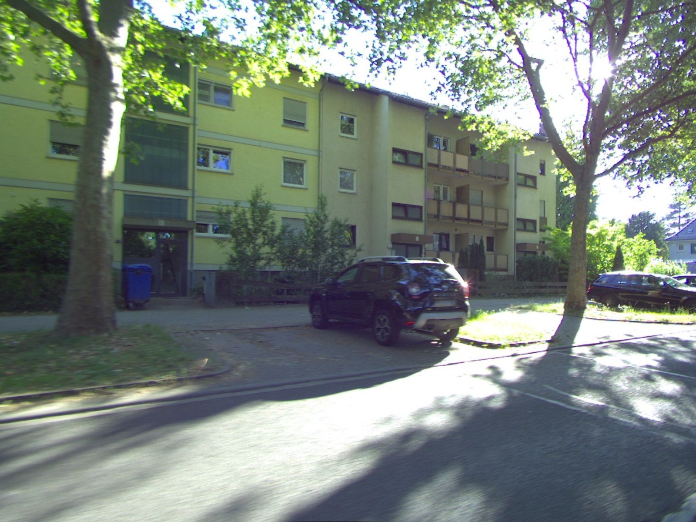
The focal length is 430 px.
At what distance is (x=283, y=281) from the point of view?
49.1 ft

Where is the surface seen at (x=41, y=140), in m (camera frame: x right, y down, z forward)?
(-11.09, -4.20, 15.21)

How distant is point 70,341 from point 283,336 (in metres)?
3.68

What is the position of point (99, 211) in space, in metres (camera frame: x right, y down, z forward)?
(-4.38, -0.84, 7.43)

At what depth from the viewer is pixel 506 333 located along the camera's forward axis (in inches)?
353

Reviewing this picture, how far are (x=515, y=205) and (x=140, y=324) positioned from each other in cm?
2436

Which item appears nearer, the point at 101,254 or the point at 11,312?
the point at 101,254

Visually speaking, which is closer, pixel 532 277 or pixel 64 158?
pixel 64 158

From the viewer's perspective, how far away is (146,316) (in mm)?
10420

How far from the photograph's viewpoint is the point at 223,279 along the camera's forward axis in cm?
1378

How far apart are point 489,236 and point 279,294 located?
17.9m

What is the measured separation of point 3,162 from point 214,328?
37.7ft

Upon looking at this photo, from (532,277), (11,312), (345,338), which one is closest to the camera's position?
(345,338)

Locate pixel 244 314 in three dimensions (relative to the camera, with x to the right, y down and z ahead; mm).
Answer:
(-2785, 1375, 11385)

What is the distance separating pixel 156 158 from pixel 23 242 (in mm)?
6082

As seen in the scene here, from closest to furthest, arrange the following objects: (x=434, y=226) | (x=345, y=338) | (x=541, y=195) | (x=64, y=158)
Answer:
1. (x=345, y=338)
2. (x=64, y=158)
3. (x=434, y=226)
4. (x=541, y=195)

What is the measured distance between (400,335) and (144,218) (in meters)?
10.2

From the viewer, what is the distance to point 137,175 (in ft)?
51.5

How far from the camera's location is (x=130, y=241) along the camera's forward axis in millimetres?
17964

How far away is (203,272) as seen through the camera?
1477cm

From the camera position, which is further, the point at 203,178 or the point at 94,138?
the point at 203,178

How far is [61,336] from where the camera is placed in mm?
6876

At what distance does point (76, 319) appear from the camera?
7063 mm
